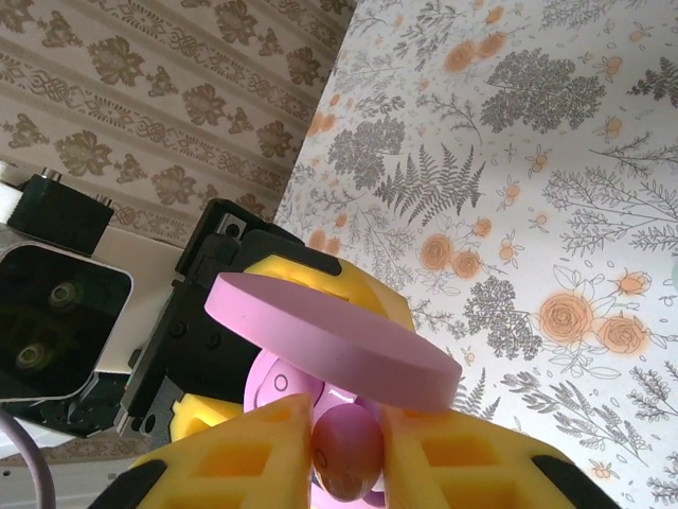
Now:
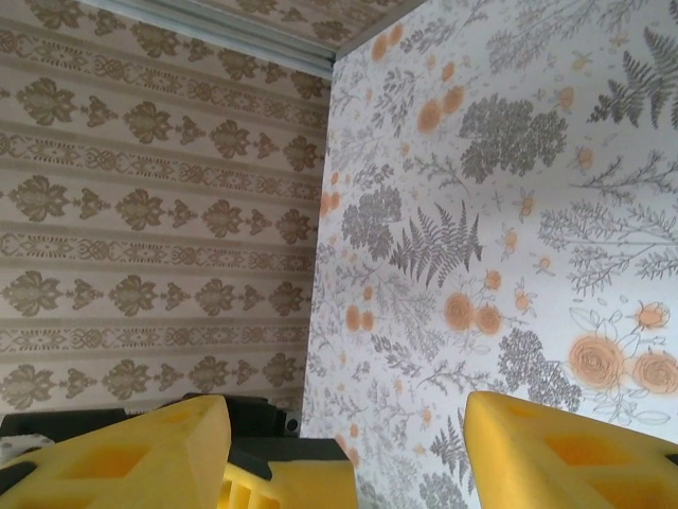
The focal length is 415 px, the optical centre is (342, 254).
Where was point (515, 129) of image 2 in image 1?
[549, 87]
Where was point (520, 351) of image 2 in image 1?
[491, 298]
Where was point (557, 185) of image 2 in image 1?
[577, 148]
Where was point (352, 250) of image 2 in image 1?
[334, 175]
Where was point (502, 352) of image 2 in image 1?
[472, 296]
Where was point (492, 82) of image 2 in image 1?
[539, 35]
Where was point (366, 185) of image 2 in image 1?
[369, 112]
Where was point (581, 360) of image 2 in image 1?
[550, 313]
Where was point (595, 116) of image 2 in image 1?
[637, 89]
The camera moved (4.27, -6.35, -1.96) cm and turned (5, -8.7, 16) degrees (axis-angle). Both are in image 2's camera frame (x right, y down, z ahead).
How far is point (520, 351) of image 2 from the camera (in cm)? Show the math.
In image 1: (491, 298)
Lens distortion: small
Without the rotation = (491, 298) rotated by (-5, 8.7, -16) degrees = (580, 283)
Parallax in y = 283 - 351 = -68 px
Pixels from centre = 283 - 254 = 29 px
Depth = (focal length * move down - pixels from centre * move ahead) / parallax = (415 * (-6.35) - 29 * (-1.96)) / (-68) = (-2635.25 - (-56.84)) / (-68) = -2578.41 / (-68) = 37.9 cm
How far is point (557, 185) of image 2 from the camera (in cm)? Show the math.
In image 1: (577, 148)
Lens distortion: small
Without the rotation = (577, 148) rotated by (-5, 8.7, -16) degrees = (622, 103)
Parallax in y = 103 - 185 = -82 px
Pixels from centre = 103 - 254 = -151 px
Depth = (focal length * move down - pixels from centre * move ahead) / parallax = (415 * (-6.35) - (-151) * (-1.96)) / (-82) = (-2635.25 - 295.96) / (-82) = -2931.21 / (-82) = 35.7 cm
